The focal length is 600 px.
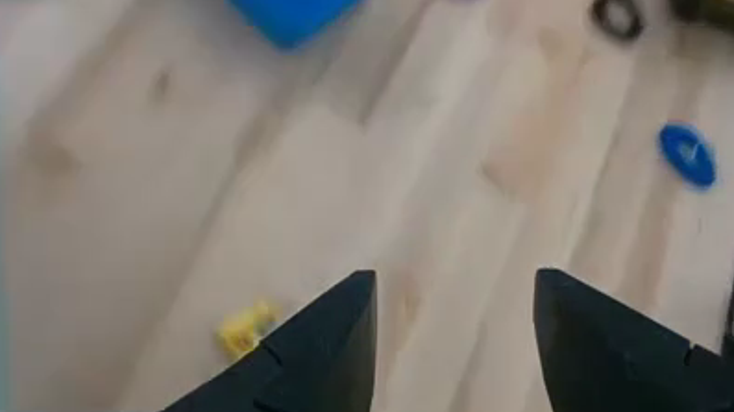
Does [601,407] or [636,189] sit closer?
[601,407]

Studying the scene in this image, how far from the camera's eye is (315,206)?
0.388 metres

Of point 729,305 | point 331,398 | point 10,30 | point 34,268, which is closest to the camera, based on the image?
point 331,398

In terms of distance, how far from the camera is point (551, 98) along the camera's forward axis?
45.8 centimetres

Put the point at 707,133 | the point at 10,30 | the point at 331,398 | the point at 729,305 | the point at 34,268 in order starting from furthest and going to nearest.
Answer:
the point at 707,133 > the point at 729,305 > the point at 10,30 > the point at 34,268 > the point at 331,398

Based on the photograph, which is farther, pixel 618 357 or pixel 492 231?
pixel 492 231

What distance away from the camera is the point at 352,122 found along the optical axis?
41.0cm

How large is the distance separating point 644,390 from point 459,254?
0.338m

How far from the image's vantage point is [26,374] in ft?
1.067

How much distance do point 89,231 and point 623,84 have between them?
16.12 inches

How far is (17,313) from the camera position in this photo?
0.332 m

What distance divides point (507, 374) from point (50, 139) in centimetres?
31.5

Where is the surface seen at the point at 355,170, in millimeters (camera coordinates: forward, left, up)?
(401, 7, 24)

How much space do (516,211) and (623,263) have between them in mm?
93

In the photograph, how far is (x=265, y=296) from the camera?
0.365 meters

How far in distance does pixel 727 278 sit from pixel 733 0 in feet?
0.793

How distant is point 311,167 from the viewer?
0.394 metres

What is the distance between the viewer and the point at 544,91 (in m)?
0.458

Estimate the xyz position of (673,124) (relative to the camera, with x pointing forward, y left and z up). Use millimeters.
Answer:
(481, -257, 68)

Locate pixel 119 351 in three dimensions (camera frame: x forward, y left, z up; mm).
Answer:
(339, 135, -80)

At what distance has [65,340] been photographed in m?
0.334

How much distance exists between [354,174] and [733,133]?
1.125ft

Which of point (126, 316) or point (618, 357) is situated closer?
point (618, 357)
